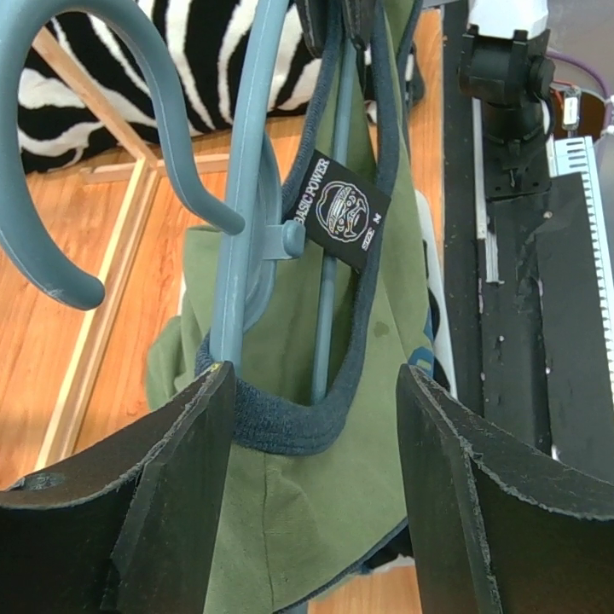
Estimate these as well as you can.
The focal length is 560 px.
How far left/right must the TCP travel to sit in line with the black label at x=337, y=209?
0.3 inches to the right.

Quick one: depth of the black label at x=337, y=209?
[1] 12.8 inches [2] 9.1 inches
2

